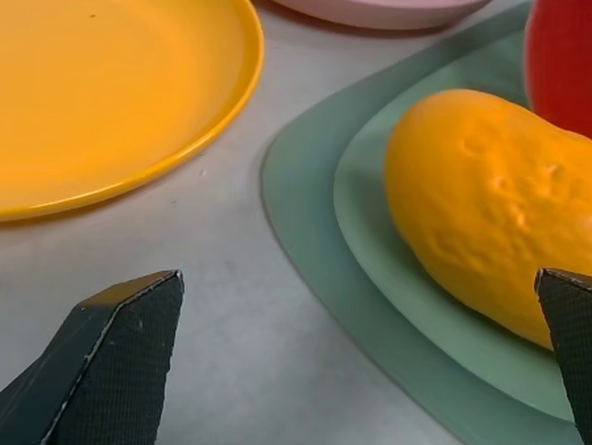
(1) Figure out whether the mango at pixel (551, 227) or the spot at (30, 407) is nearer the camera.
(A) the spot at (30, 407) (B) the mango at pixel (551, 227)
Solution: (A)
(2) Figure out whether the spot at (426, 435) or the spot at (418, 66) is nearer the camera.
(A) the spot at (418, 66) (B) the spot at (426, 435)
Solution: (B)
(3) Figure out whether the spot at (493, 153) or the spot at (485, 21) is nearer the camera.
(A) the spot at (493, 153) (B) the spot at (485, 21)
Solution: (A)
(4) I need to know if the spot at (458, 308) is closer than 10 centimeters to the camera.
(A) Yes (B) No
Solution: (B)
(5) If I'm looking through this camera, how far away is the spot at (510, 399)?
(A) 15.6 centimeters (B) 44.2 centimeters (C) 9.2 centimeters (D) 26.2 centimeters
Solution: (A)
